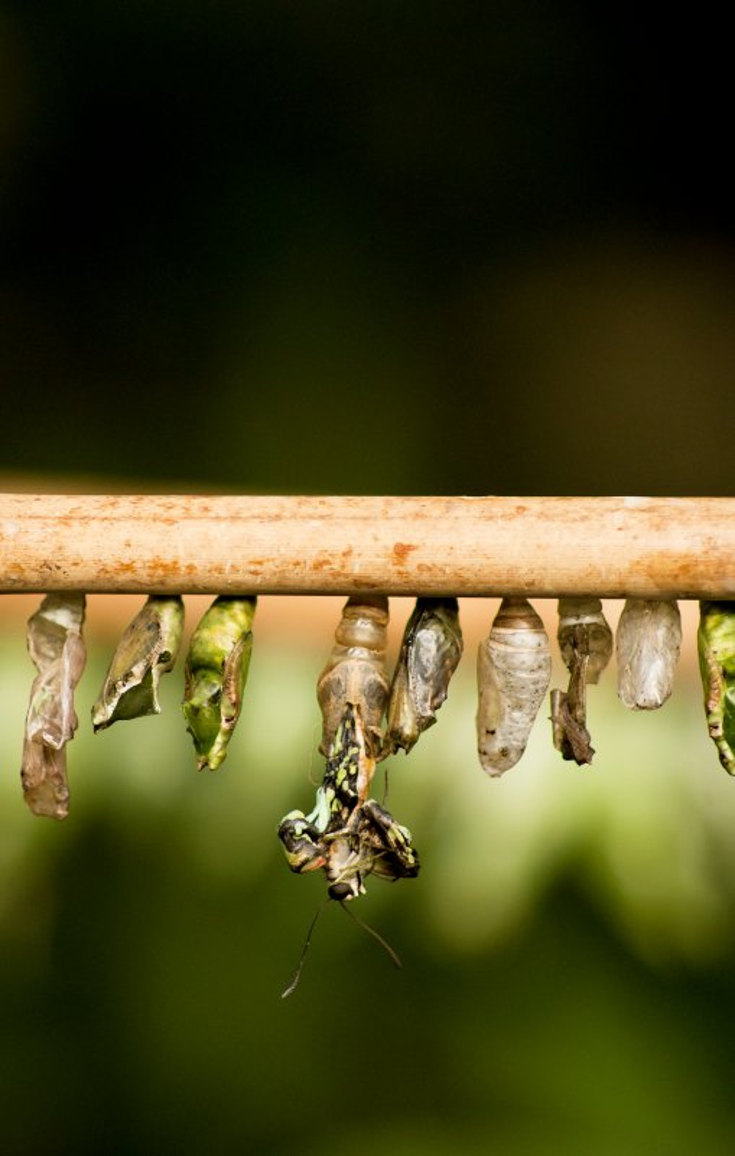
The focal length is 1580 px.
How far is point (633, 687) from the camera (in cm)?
26.5
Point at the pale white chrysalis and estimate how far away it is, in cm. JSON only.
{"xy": [510, 683], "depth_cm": 26.5}
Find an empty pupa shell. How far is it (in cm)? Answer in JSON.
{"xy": [52, 702], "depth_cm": 27.1}
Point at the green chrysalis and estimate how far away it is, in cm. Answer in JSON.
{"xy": [217, 676], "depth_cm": 26.5}
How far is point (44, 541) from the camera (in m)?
0.26
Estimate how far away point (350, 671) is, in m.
0.27
